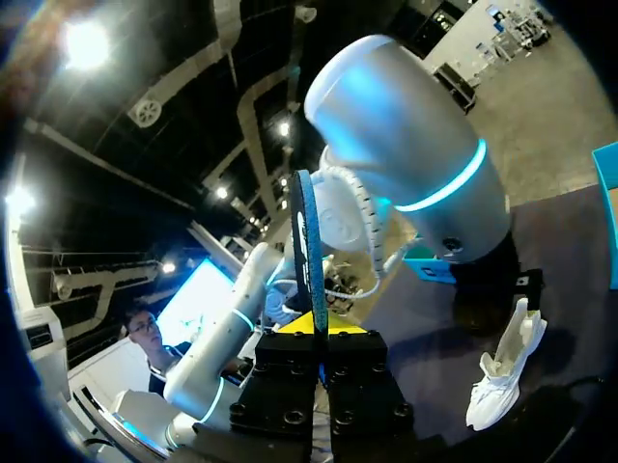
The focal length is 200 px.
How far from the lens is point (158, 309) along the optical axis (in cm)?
521.3

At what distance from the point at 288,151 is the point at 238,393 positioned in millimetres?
7998

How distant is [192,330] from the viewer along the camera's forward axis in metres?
1.426

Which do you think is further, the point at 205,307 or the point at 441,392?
the point at 205,307

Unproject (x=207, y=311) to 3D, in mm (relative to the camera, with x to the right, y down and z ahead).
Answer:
(-1050, 673, 1550)

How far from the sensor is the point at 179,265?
5803mm

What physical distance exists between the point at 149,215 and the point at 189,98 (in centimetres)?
327.4

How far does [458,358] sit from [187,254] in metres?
7.536

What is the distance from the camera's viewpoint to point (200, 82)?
2.936 meters

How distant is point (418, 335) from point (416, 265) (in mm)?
258

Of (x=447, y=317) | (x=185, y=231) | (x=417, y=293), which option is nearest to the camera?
(x=447, y=317)

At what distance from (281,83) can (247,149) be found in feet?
7.718

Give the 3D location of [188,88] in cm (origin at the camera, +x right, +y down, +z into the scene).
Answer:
(-296.2, -330.1, 283.2)

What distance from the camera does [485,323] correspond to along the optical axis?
38.0cm

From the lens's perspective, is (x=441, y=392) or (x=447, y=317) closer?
(x=441, y=392)

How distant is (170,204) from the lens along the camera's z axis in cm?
459.8

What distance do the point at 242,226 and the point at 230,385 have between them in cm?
748.2

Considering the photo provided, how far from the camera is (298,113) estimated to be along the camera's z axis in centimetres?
620.9

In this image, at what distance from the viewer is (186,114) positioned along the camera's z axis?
3.319 metres

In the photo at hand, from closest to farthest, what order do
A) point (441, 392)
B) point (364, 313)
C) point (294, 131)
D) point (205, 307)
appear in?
point (441, 392), point (205, 307), point (364, 313), point (294, 131)

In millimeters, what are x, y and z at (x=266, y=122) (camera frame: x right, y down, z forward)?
(-1779, -3628, 5494)

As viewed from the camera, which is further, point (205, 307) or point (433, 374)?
point (205, 307)

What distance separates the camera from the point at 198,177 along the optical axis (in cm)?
499.1
